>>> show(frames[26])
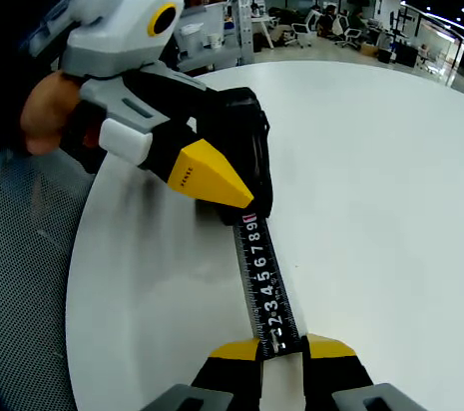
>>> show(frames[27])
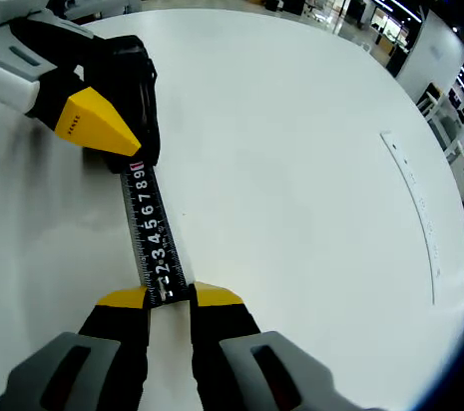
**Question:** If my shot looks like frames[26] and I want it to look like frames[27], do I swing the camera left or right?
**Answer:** Right.

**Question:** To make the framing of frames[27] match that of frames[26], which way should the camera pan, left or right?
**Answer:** Left.

